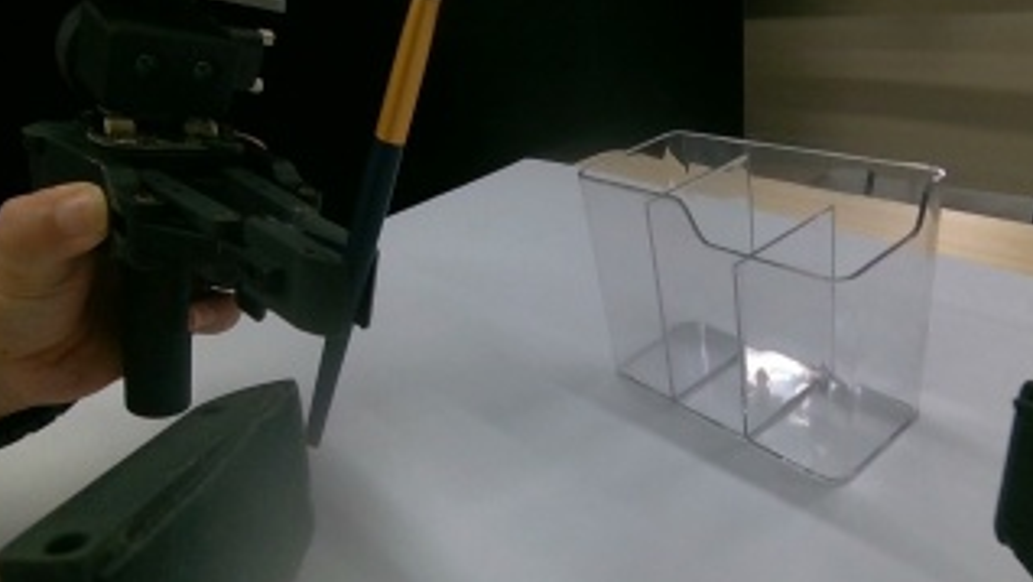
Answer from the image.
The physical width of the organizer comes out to 130 mm.
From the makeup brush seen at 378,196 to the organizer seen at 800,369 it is 145 mm.
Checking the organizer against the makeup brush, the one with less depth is the makeup brush.
